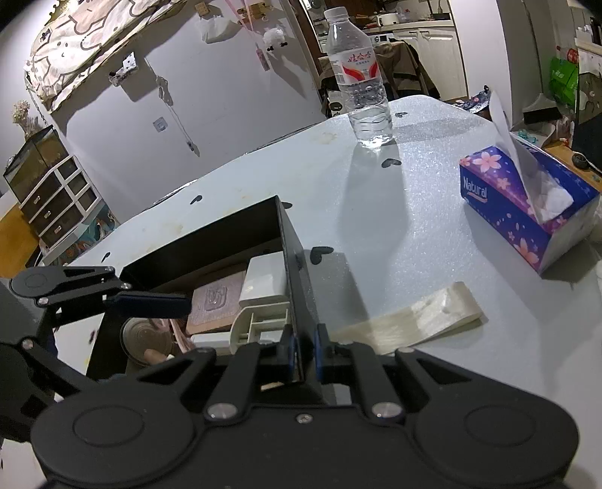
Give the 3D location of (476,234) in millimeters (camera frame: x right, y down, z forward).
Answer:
(152, -24, 217)

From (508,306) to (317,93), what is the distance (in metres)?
1.12

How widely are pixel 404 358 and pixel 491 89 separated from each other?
1.78m

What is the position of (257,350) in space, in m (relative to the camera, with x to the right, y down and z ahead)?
(-0.016, 0.030, 0.089)

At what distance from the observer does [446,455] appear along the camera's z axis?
0.04m

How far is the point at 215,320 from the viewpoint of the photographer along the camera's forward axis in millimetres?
232

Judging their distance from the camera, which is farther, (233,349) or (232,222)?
(232,222)

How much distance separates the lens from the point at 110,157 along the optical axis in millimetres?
971

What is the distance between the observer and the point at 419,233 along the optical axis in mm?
244

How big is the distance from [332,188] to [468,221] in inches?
6.87

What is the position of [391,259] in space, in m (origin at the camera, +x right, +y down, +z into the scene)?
(0.073, -0.001, 0.235)

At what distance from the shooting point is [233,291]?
250 millimetres

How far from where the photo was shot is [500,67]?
0.94 m

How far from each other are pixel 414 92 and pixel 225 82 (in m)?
0.76

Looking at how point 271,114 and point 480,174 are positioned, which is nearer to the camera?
point 480,174

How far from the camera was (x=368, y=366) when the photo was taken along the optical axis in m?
0.08

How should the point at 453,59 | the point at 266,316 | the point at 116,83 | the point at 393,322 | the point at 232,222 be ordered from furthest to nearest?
the point at 453,59
the point at 116,83
the point at 232,222
the point at 266,316
the point at 393,322

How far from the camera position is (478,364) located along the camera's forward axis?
0.15 m

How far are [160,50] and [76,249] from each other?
88.4 cm

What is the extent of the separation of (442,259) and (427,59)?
2145 millimetres

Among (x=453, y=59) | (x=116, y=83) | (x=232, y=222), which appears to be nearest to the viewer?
(x=232, y=222)

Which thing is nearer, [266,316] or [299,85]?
[266,316]

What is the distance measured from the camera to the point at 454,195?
0.26 meters
